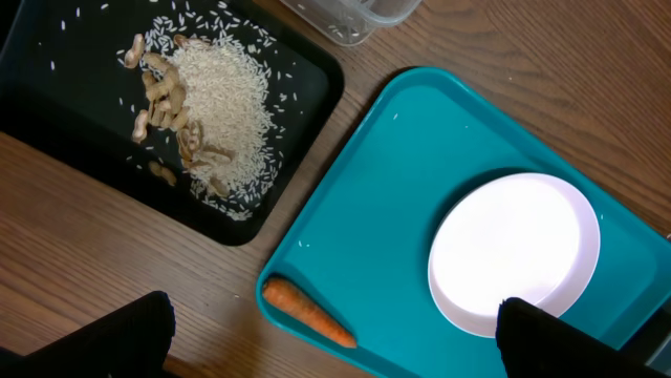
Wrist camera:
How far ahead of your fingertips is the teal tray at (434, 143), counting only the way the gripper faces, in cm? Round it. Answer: 25 cm
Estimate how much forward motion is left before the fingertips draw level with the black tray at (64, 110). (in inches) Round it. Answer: 9 in
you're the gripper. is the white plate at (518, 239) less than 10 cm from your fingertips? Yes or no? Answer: no
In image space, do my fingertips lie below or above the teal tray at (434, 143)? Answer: below
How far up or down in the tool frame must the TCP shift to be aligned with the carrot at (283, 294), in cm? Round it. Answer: down 17 cm
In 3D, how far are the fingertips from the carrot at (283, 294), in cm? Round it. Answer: 26 cm
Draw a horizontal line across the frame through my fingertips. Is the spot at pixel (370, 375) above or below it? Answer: below
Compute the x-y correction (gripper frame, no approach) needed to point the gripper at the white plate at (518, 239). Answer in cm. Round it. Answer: right 20 cm / down 14 cm
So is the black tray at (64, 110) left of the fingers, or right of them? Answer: left
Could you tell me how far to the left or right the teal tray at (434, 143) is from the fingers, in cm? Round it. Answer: right 10 cm
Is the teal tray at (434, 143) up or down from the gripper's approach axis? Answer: down
